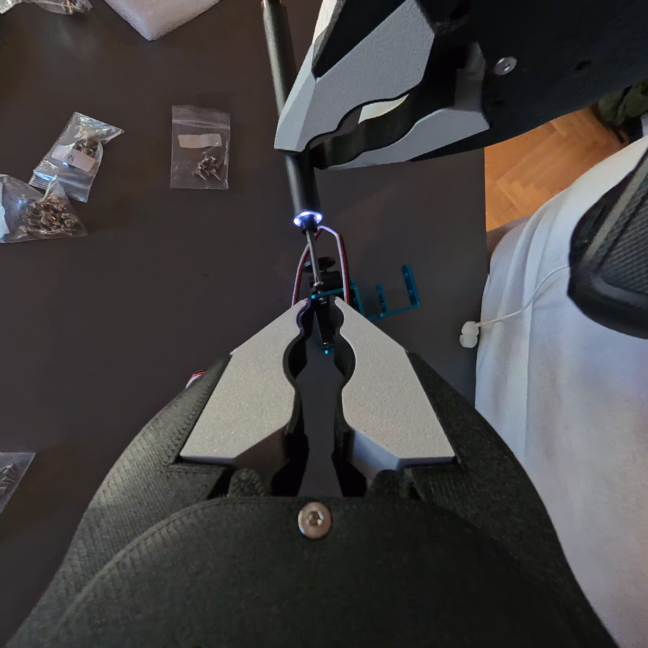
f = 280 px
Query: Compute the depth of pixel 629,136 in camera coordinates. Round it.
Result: about 185 centimeters
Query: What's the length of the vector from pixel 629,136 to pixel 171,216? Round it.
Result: about 294 centimeters
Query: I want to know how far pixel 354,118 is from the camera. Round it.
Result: about 23 centimeters
